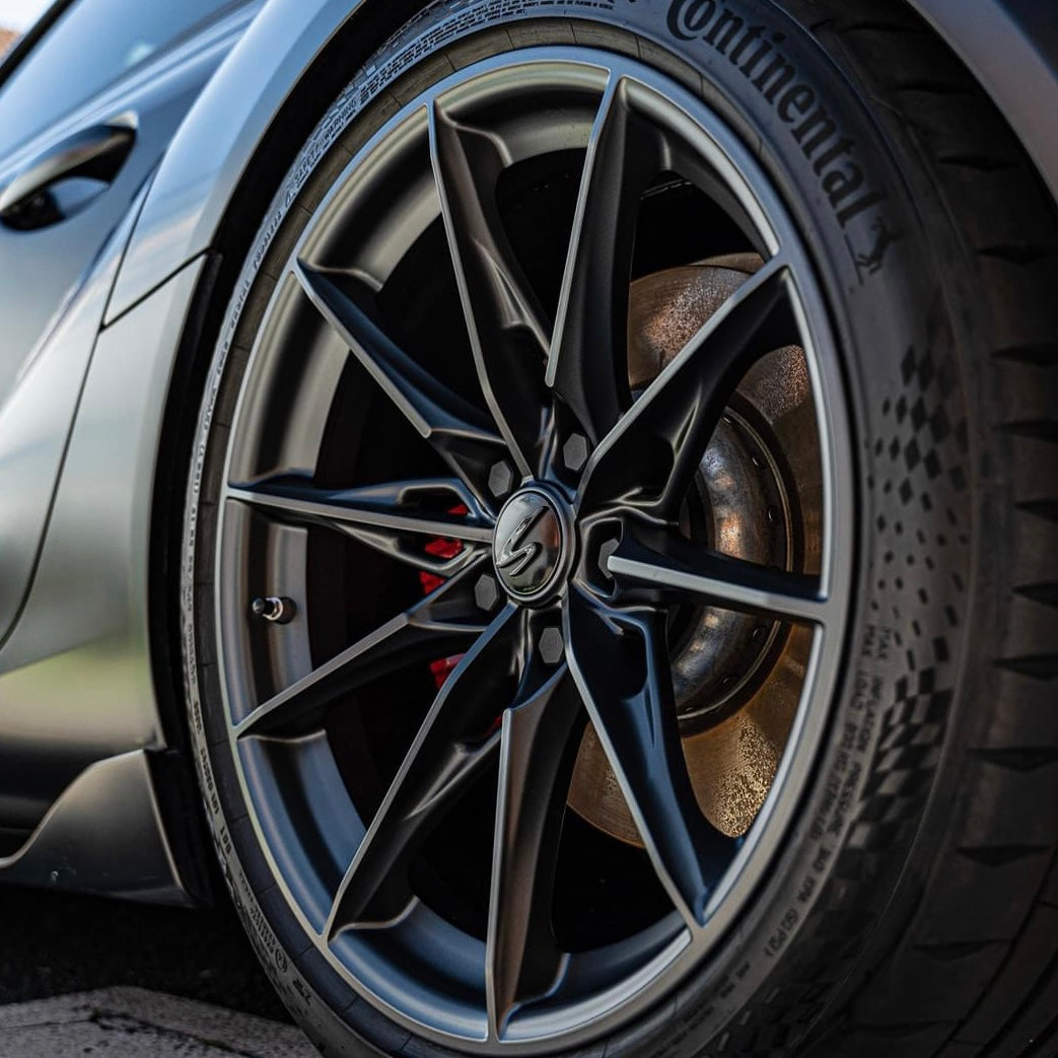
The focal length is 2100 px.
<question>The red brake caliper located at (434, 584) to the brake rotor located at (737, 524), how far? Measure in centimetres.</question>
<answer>23.9</answer>
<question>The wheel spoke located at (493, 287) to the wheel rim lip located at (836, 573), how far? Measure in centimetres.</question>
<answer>32.3</answer>
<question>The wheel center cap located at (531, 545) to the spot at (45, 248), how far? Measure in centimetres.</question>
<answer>52.8</answer>
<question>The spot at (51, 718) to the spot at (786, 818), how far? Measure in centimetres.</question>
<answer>59.6</answer>
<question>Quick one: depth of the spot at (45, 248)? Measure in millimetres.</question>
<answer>1462</answer>
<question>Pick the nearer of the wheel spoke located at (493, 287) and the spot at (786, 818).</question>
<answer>spot at (786, 818)</answer>
